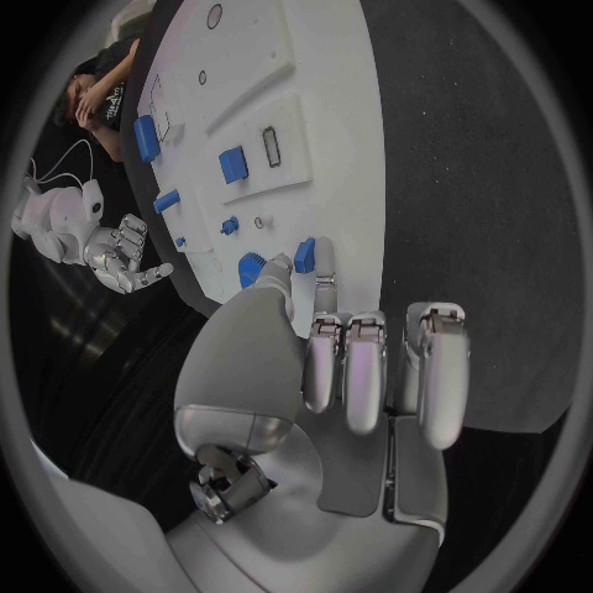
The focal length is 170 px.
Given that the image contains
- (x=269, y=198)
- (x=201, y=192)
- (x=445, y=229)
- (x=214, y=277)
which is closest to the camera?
(x=445, y=229)

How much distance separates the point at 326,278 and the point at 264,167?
88 millimetres

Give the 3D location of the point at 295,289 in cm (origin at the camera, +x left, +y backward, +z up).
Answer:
(0.4, -19.2, 0.6)

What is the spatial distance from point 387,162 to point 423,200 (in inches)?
1.23

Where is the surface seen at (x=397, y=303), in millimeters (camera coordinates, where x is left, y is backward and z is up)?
(-87, -134, -5)

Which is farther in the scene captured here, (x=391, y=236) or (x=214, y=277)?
(x=214, y=277)

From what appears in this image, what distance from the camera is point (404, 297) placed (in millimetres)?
127

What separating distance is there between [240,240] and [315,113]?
147 millimetres

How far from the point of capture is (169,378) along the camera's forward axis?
0.678 metres

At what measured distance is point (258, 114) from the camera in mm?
96

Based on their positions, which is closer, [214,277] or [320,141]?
[320,141]

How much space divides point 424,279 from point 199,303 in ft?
1.759

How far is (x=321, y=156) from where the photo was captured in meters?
0.102

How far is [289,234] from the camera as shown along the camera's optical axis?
155 mm

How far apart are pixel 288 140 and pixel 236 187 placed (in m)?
0.072

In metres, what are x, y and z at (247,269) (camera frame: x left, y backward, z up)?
(0.063, -0.198, 0.025)

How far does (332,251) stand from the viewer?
13.2cm

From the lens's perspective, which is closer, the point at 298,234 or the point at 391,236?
the point at 391,236

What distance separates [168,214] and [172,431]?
2.233ft

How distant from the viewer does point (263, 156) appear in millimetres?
115

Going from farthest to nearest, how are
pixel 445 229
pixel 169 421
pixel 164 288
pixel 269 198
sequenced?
pixel 164 288 → pixel 169 421 → pixel 269 198 → pixel 445 229

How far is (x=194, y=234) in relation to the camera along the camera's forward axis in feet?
0.744

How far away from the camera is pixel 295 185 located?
0.409 ft
